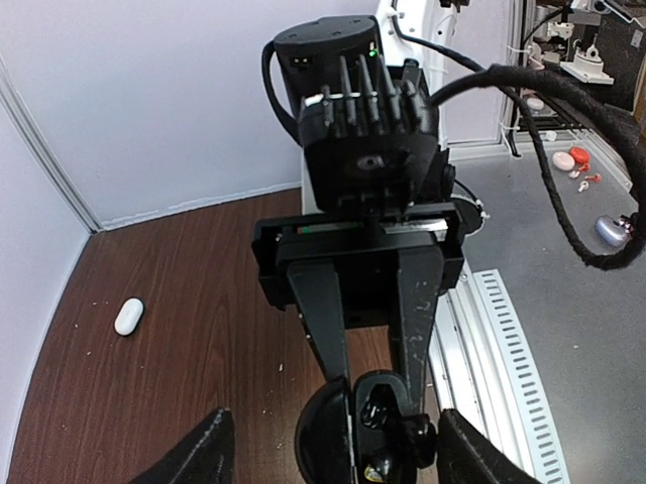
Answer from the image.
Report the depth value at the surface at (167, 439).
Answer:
14 inches
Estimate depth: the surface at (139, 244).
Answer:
25 inches
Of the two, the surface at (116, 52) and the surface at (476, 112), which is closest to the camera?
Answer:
The surface at (116, 52)
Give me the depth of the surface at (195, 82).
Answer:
21 inches
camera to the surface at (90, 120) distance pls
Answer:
22 inches
